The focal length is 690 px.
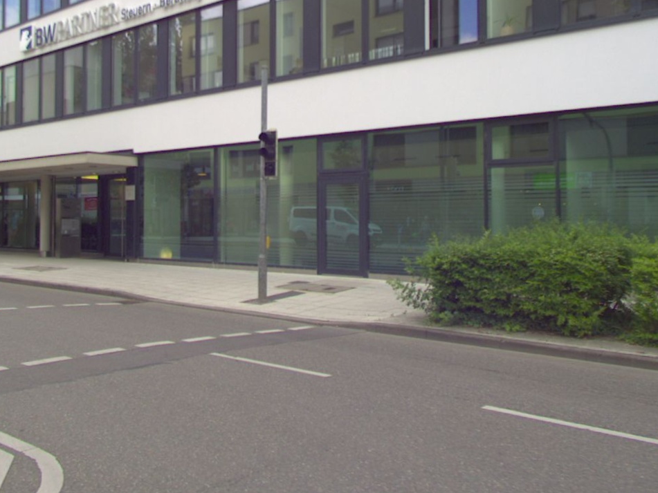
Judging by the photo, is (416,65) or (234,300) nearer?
(234,300)

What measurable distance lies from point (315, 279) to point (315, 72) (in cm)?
466

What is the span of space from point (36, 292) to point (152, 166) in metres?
7.44

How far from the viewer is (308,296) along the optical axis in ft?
42.0

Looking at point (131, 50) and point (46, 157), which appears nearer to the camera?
point (46, 157)

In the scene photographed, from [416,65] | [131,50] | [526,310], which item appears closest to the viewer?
[526,310]

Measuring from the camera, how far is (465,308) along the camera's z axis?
395 inches

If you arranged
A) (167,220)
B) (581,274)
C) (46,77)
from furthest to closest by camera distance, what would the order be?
(167,220) → (46,77) → (581,274)

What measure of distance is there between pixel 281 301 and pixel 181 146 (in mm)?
7820

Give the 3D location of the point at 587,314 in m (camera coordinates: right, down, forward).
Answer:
(3.13, 0.80, 9.04)

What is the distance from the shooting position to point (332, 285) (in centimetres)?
1423

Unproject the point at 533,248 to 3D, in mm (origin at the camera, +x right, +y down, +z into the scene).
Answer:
(2611, 10, 9381)

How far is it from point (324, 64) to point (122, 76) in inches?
344

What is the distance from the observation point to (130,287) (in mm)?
13951

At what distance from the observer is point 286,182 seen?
149 ft

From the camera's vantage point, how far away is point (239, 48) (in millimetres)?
17680

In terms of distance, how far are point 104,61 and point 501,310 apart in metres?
15.8

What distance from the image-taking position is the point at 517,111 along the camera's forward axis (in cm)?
1326

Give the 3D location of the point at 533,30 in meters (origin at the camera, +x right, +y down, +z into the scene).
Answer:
(3.73, -3.90, 13.07)

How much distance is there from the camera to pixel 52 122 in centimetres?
2233

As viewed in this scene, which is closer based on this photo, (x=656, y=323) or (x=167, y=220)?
(x=656, y=323)

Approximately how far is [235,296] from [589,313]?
20.0 ft

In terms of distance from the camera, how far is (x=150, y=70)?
934 inches
